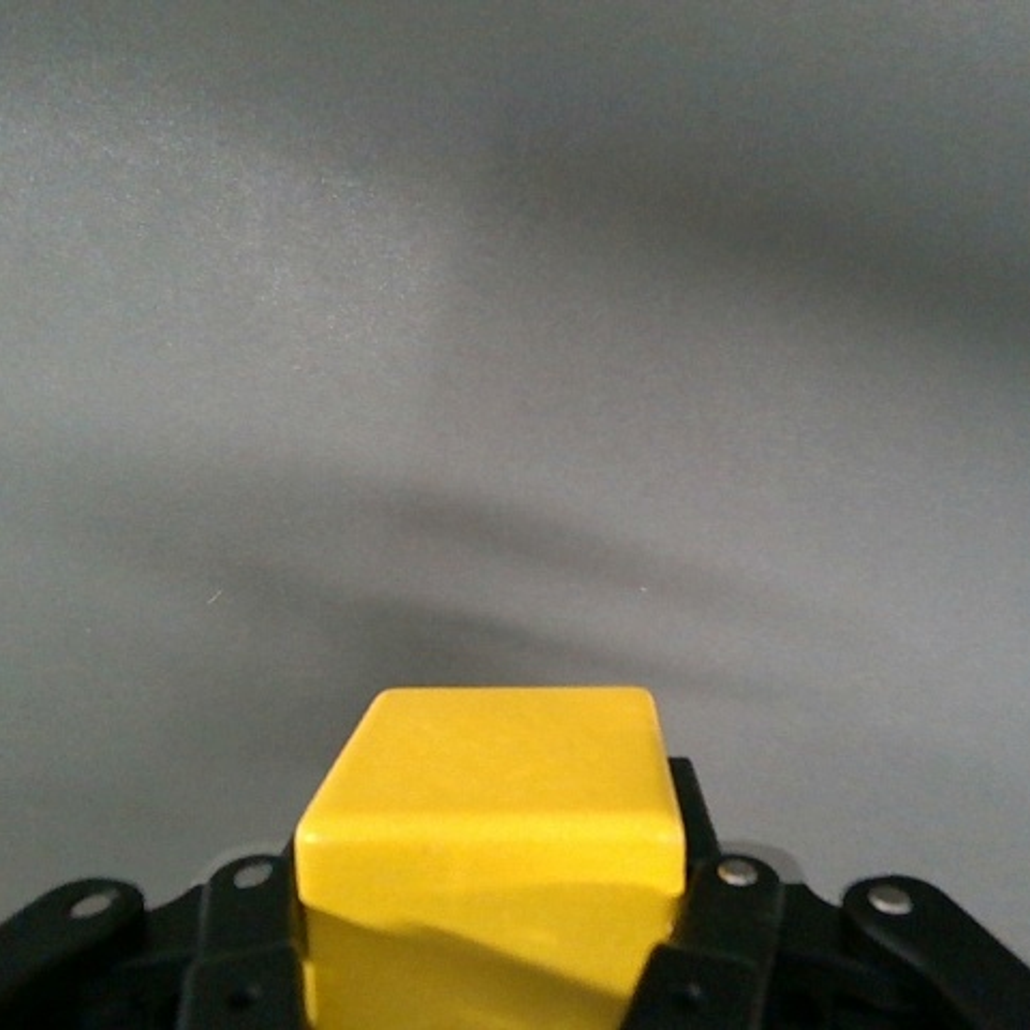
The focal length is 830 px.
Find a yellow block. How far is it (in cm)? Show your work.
Pixel: (492, 842)
Endpoints: (297, 858), (683, 858)
Apparent size = 683 − 297 = 386 px
Physical size ≈ 5.0 cm
Distance from the camera = focal length × physical size / apparent size = 830 × 5.0 / 386 = 10.8 cm
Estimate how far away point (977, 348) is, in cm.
25.1
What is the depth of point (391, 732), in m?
0.134
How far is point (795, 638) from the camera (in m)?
0.263
